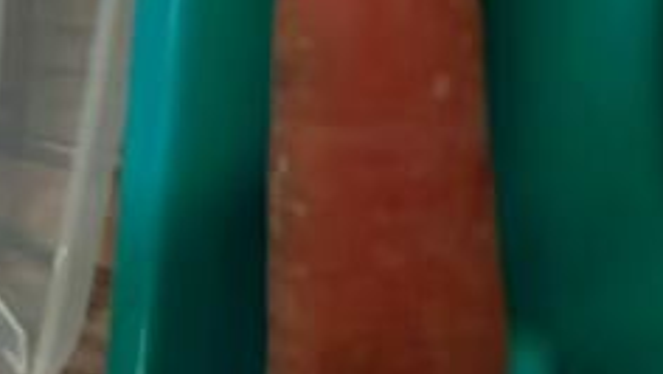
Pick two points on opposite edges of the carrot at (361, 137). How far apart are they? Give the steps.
True span ≈ 1.9 cm
Edge pixels: (273, 137), (487, 137)
Span in pixels = 487 − 273 = 214 px
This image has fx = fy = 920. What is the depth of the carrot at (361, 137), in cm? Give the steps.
Distance from the camera = focal length × true span / span in pixels = 920 × 1.9 / 214 = 8.2 cm
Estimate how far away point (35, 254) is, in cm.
10.7
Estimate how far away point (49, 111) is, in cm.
10.2
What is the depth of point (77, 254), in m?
0.10
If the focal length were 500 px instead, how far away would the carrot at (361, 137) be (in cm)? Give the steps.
Distance from the camera = focal length × true span / span in pixels = 500 × 1.9 / 214 = 4.4 cm
